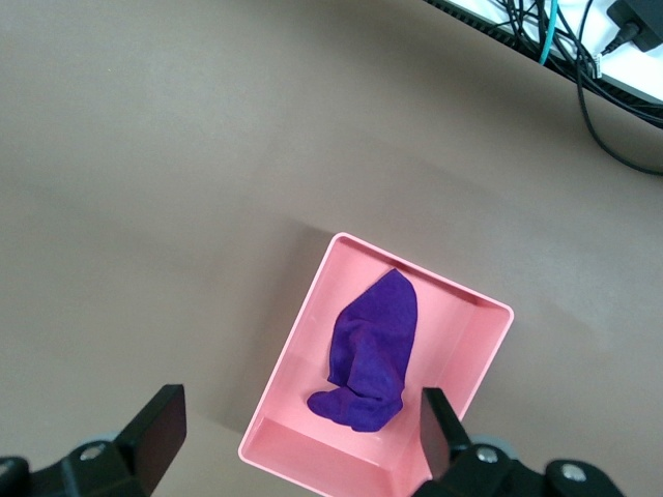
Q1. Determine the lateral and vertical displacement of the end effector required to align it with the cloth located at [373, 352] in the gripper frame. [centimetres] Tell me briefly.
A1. Move 6.8 cm to the right and 12.6 cm down.

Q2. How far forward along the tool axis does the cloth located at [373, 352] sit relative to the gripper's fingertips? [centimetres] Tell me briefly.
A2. 37.5 cm.

